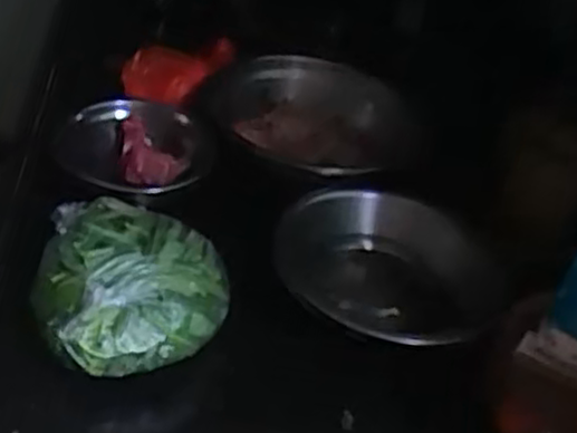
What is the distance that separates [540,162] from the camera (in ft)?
2.42

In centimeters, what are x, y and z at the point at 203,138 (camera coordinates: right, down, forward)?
(-8.3, -7.6, 78.3)

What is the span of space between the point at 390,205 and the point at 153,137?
231mm

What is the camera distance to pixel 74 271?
56.7cm

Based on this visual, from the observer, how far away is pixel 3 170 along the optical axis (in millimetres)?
1822

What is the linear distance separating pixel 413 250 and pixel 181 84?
30.0 centimetres

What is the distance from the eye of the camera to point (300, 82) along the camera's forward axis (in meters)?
0.88

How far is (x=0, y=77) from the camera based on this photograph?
5.470 ft

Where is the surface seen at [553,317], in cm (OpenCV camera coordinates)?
(16.4, 6.2, 56.1)

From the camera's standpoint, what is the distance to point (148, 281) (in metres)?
0.56

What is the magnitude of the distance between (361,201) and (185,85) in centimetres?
24.3

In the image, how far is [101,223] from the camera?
600 millimetres

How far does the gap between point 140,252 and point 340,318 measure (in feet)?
0.53

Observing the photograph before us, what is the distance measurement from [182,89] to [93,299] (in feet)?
1.20

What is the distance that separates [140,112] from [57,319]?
292 mm

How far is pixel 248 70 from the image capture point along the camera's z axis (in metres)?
0.86

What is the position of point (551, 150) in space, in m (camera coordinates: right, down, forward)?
(0.217, -0.058, 0.729)

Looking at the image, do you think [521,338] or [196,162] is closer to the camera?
[521,338]

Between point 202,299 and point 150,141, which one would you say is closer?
point 202,299

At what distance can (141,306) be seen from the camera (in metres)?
0.55
